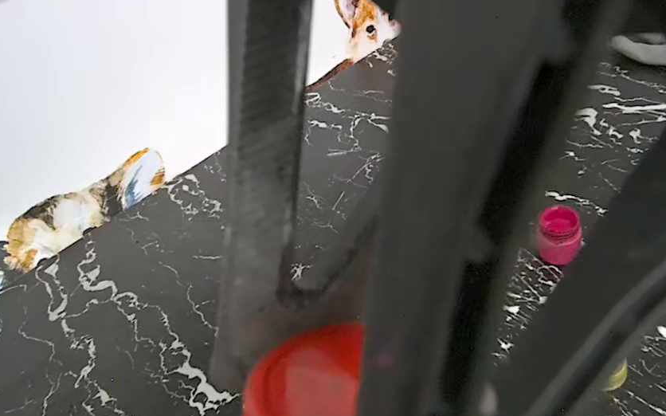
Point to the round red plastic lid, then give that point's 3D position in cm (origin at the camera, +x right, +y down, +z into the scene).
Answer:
(298, 401), at (-0.4, 2.2, 6.6)

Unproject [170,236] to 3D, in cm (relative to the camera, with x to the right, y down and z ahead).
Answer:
(-17.2, 2.8, 58.5)

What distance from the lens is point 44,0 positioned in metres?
0.580

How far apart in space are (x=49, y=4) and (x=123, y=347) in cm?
35.3

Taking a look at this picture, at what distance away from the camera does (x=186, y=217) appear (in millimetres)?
601

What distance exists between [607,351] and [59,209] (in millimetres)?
693

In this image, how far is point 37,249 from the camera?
64.8 centimetres

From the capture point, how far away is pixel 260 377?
0.071m

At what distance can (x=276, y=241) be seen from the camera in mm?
75

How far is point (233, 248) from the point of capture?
73 mm

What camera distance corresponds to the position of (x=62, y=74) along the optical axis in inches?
24.06

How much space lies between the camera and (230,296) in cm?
7.4

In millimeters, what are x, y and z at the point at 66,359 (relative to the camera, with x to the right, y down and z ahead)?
(-233, 125, 486)
